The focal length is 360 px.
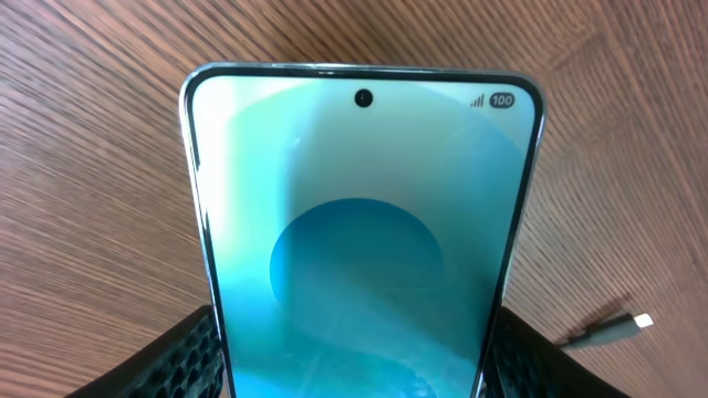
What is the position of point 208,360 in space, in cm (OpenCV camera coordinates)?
(-3.7, 4.0, 8.9)

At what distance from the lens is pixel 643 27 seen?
0.106m

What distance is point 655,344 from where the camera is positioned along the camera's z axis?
222mm

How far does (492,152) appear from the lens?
0.226 ft

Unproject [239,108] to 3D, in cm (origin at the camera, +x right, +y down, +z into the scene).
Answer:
(-2.1, -1.7, 6.6)

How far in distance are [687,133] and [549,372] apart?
0.400 ft

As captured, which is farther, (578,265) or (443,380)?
(578,265)

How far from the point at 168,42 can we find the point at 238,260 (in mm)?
56

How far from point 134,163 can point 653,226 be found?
204mm

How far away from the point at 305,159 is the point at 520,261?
12.3 centimetres

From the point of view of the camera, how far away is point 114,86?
90mm

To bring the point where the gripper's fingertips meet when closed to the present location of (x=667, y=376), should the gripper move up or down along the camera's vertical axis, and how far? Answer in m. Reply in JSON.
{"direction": "down", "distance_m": 0.092}

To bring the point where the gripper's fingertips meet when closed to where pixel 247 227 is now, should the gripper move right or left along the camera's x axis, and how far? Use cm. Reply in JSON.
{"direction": "left", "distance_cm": 2.2}

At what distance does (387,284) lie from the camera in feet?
0.263

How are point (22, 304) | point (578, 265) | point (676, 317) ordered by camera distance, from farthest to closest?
point (676, 317) → point (578, 265) → point (22, 304)

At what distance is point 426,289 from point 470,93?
0.140 ft

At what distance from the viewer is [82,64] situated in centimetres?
8.6

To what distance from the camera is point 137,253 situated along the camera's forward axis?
11.9cm

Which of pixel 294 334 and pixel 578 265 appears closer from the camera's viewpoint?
pixel 294 334

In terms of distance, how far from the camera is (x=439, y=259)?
3.07 inches

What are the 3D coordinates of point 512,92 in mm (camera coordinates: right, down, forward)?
(29, -20, 65)

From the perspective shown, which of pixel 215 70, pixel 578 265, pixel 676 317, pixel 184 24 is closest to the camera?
pixel 215 70

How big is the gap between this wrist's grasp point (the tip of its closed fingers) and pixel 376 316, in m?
0.015

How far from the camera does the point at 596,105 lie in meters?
0.118

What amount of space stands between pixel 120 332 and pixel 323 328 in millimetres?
101

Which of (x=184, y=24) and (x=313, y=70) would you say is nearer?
(x=313, y=70)

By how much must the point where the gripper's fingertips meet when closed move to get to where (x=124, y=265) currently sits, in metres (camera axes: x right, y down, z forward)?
(-0.077, -0.011, 0.025)
